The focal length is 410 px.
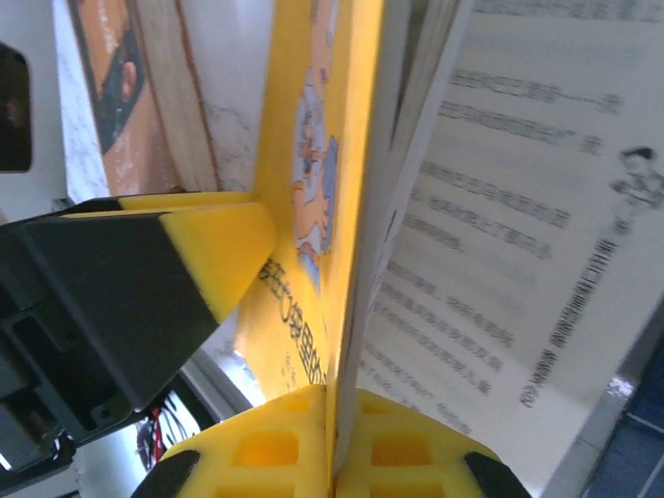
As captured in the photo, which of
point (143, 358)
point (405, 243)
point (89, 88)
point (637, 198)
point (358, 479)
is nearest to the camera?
point (358, 479)

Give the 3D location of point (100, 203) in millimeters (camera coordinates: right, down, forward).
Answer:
(-96, -20, 168)

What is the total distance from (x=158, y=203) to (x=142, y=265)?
0.237ft

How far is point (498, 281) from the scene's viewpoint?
0.12 metres

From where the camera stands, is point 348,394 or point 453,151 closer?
point 348,394

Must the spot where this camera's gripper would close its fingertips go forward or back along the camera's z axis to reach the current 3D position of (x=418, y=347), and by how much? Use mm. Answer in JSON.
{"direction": "forward", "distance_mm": 51}

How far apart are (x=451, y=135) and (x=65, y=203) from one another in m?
0.55

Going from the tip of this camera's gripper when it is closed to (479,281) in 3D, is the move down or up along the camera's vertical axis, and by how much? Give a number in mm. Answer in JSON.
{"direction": "up", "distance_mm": 27}

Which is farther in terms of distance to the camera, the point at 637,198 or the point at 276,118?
the point at 276,118

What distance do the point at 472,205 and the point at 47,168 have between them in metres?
0.54

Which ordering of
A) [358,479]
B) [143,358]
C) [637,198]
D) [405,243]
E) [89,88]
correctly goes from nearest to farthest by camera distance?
[358,479] < [637,198] < [143,358] < [405,243] < [89,88]

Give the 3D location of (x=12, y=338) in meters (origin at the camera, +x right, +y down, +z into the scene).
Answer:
(-0.086, 0.023, 0.109)

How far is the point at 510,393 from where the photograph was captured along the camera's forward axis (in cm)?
12.2

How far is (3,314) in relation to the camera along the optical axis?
0.355ft

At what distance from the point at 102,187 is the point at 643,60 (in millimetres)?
393

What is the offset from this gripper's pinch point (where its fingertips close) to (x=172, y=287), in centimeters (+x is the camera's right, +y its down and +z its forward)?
(-4.6, -2.6, 2.2)

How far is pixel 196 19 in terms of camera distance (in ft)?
0.69

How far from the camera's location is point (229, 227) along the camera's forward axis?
0.13m

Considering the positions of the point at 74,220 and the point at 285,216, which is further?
the point at 285,216

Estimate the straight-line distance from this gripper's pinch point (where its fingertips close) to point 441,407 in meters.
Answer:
0.06

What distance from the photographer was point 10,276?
10.5 centimetres

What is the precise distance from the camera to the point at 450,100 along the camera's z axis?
0.12 m

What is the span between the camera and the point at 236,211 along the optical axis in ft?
0.43

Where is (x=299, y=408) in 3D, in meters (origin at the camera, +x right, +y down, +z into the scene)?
(-0.006, 0.030, 0.079)

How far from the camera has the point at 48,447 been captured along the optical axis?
119mm

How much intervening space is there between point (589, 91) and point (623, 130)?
12 mm
